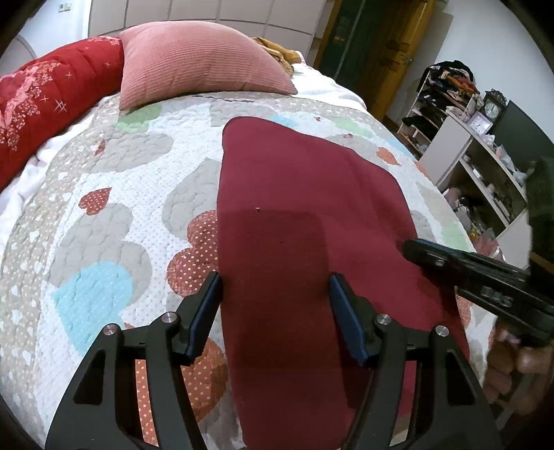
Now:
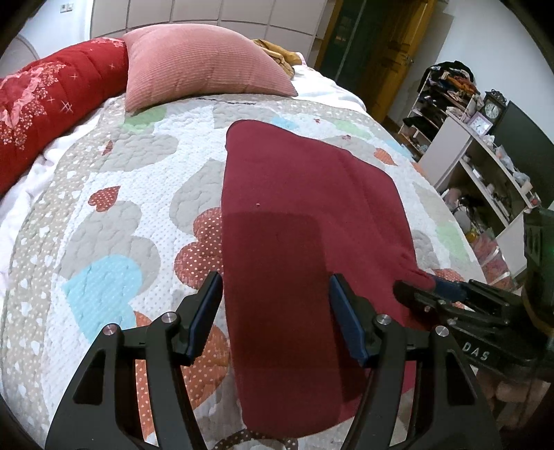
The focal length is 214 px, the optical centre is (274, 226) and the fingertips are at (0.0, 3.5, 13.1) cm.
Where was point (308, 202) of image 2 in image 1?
[308, 204]
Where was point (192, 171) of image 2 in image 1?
[187, 171]
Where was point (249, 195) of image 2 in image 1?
[247, 193]
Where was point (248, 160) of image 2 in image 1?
[246, 158]
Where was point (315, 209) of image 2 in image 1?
[316, 208]
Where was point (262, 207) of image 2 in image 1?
[261, 206]
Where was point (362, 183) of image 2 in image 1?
[365, 183]
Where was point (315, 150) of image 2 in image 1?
[317, 148]
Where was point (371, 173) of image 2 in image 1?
[374, 172]
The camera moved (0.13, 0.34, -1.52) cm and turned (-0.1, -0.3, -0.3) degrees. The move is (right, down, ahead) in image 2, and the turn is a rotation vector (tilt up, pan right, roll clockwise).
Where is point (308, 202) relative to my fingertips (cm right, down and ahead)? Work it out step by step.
In image 1: (308, 204)
Lens distortion: small
With the camera's turn undone = (308, 204) rotated by (0.1, 0.3, 0.3) degrees = (309, 204)
Shift in y = 204 − 202 = 2 px, too small to triangulate
Depth by eye ≈ 15.1 cm
Right of the camera = (x − centre x) × depth / focal length = (308 − 274) × 15.1 / 214 = 2.4 cm
Down from the camera = (y − centre y) × depth / focal length = (202 − 226) × 15.1 / 214 = -1.7 cm
Offset = (right, down, depth) − fingertips = (2.4, -1.7, 15.1) − (0.0, 3.5, 13.1) = (2.4, -5.2, 2.0) cm
If I closed now, would that point be between the fingertips? no
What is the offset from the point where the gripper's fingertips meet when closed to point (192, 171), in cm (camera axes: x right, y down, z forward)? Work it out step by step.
In image 1: (187, 171)
Lens distortion: small
With the camera's turn undone = (187, 171) rotated by (0.1, 0.3, 0.3) degrees = (189, 170)
Shift in x = 189 − 192 = -3 px, too small to triangulate
Depth by eye ≈ 24.4 cm
Right of the camera ≈ -10.1 cm
Down from the camera ≈ -6.8 cm
Offset = (right, down, depth) − fingertips = (-10.1, -6.8, 24.4) − (0.0, 3.5, 13.1) = (-10.1, -10.3, 11.3) cm
If I closed now, would that point be between the fingertips? no
